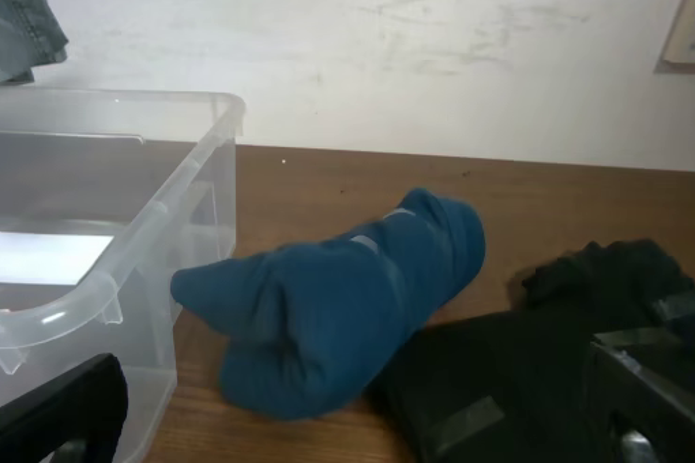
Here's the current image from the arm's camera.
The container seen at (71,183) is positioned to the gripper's left.
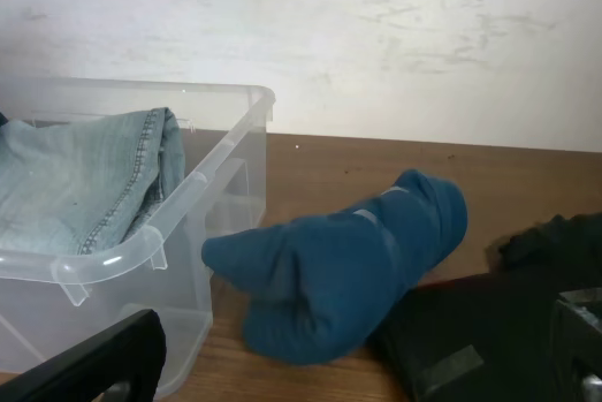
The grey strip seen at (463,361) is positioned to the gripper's right.
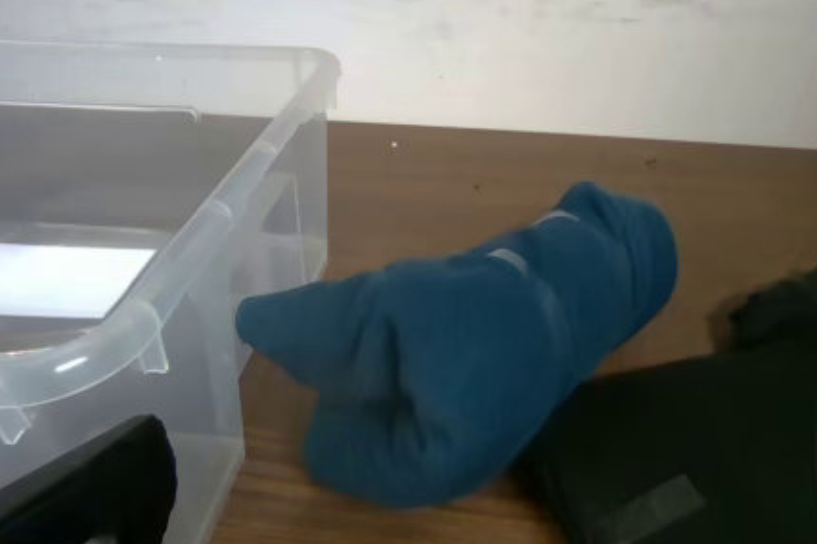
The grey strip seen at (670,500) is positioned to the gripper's right.
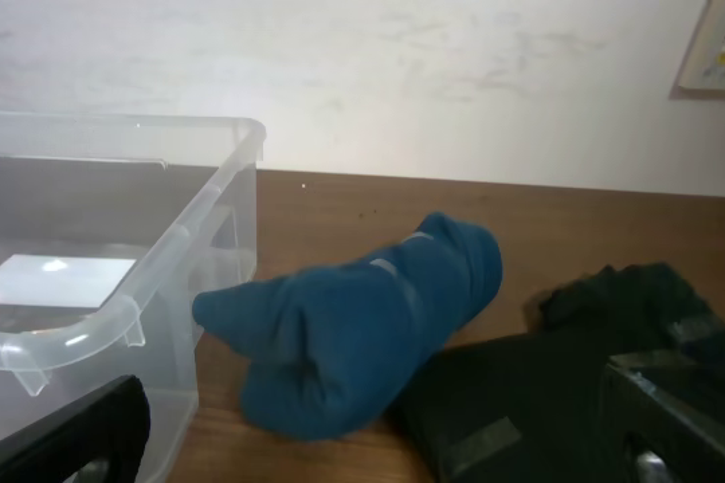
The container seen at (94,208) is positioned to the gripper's left.
